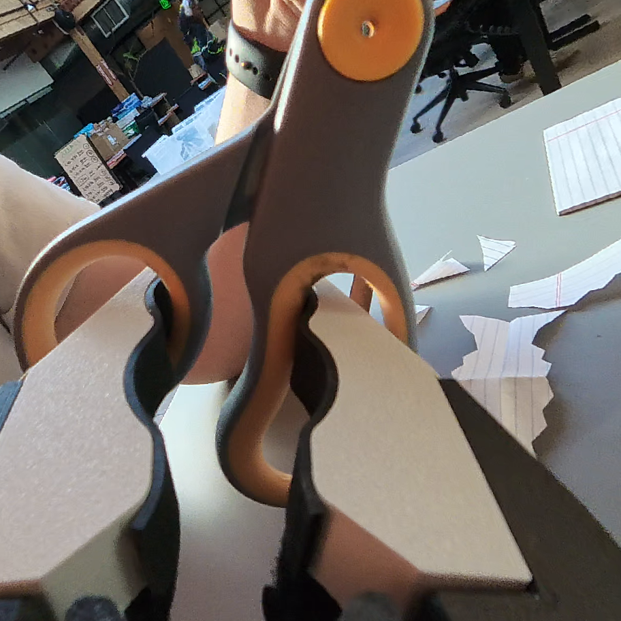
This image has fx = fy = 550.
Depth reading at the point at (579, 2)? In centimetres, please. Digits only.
394.4
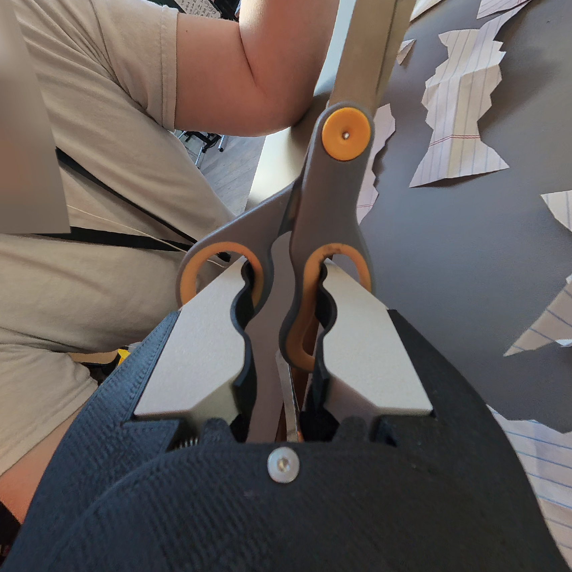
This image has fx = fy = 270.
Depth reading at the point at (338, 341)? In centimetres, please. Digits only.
8.2
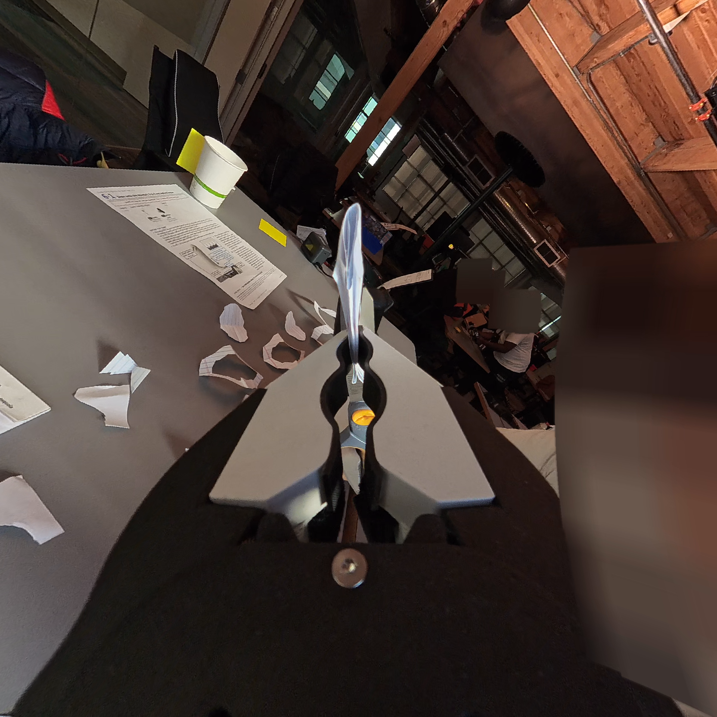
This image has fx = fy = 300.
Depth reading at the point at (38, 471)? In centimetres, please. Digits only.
21.8
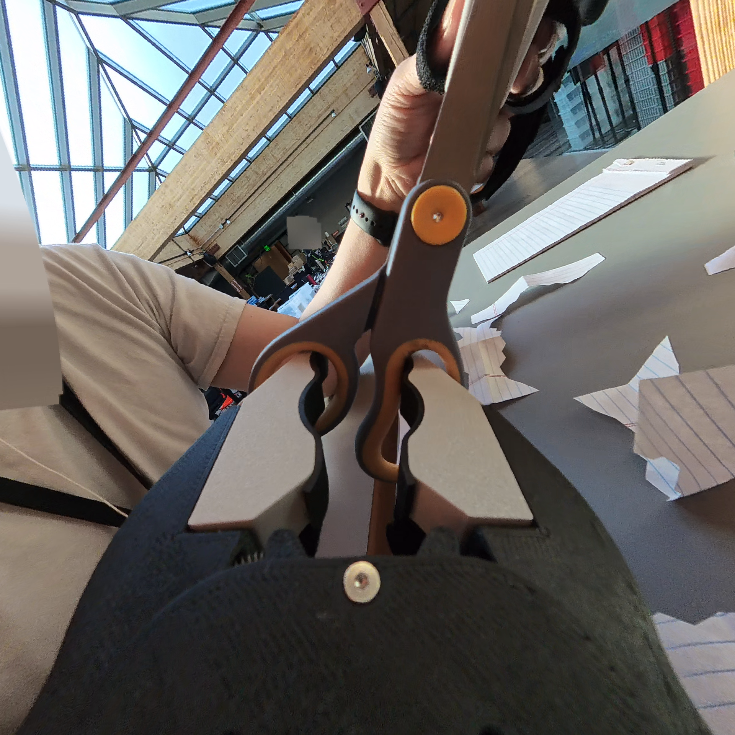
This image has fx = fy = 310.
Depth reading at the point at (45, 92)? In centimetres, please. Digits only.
445.8
